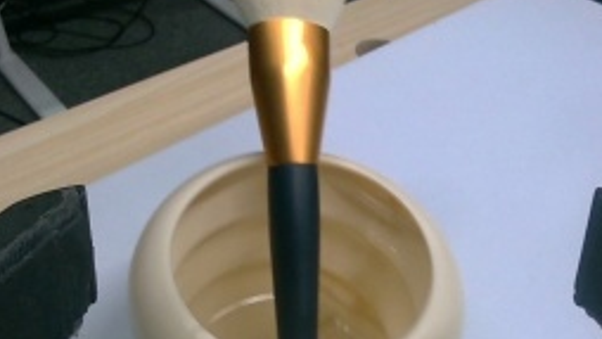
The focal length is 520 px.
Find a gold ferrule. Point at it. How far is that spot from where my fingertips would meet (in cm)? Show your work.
Where the fingertips would meet: pixel (333, 207), depth ~ 11.4 cm
Gold ferrule: pixel (287, 41), depth ~ 16.6 cm
Ahead = object depth - fingertip depth = 16.6 - 11.4 = 5.2 cm
Right of the fingertips ~ -1.0 cm
Down from the fingertips ~ -5.0 cm
Total distance = sqrt(ahead**2 + right**2 + down**2) = sqrt(5.2**2 + (-1.0)**2 + (-5.0)**2) = 7.3 cm
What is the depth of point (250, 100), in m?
0.426
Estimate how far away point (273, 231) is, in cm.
16.4
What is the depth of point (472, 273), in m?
0.285
